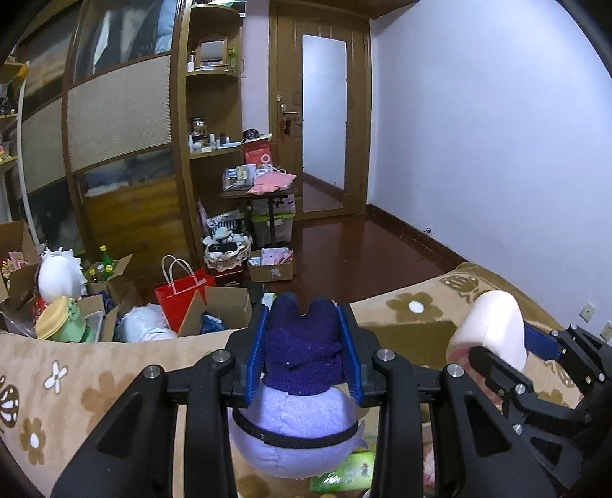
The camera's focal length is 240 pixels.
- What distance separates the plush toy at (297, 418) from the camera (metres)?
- 0.078 metres.
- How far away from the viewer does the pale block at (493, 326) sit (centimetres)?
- 10.4 centimetres.
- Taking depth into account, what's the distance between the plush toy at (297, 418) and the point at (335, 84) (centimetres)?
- 210.0 centimetres.
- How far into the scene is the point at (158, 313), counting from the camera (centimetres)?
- 76.9 centimetres.
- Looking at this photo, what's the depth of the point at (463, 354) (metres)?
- 0.118 metres.
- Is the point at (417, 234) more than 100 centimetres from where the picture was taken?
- Yes.
